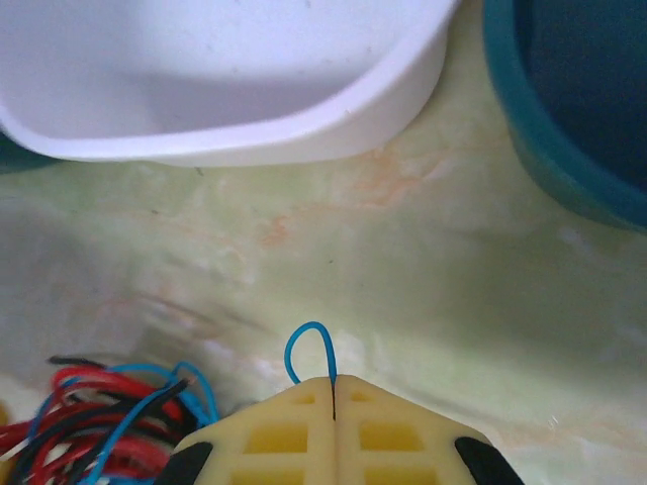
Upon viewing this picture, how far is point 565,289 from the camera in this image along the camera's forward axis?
0.13 m

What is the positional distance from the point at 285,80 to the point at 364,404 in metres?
0.14

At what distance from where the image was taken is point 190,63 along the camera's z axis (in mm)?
180

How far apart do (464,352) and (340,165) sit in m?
0.08

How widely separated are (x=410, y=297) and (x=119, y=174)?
0.502ft

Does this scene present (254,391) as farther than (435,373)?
Yes

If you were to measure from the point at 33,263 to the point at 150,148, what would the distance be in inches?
6.20

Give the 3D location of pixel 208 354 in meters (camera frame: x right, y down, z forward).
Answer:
(-0.052, 0.049, 0.173)

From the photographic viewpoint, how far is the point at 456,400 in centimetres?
13.9

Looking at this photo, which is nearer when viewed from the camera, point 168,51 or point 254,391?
point 254,391

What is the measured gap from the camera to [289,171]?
165mm

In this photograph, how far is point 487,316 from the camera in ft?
0.45

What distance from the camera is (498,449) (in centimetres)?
13.3

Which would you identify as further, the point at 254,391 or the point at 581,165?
the point at 254,391

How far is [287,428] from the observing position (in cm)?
7.1

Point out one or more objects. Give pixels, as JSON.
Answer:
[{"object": "blue cable", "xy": [332, 352]}]

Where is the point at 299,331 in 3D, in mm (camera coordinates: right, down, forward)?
(-11, 36, 159)

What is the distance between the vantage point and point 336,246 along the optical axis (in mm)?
156
